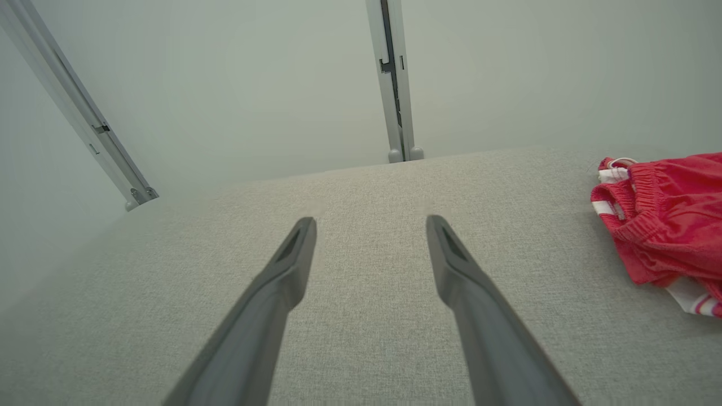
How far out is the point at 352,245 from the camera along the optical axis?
1.100ft

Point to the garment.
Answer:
(671, 219)

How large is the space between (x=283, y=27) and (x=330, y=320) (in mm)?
763

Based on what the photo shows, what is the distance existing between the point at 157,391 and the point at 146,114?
3.247ft

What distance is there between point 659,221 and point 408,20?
26.85 inches

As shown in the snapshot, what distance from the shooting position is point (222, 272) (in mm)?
346

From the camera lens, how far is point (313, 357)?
0.239 meters

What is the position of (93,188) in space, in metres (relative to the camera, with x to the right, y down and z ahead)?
(-0.855, -0.044, 0.866)

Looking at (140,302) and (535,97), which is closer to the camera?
(140,302)

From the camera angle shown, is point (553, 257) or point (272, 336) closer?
point (272, 336)

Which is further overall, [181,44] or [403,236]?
[181,44]

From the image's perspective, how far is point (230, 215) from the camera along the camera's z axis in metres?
0.460

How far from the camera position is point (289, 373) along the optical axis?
0.233 m

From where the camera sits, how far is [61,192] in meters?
0.770

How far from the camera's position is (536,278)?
252mm

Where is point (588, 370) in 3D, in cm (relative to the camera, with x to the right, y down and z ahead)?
(16.4, 12.1, 19.0)

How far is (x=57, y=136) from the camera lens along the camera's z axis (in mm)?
777

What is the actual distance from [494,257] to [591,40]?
0.699 meters
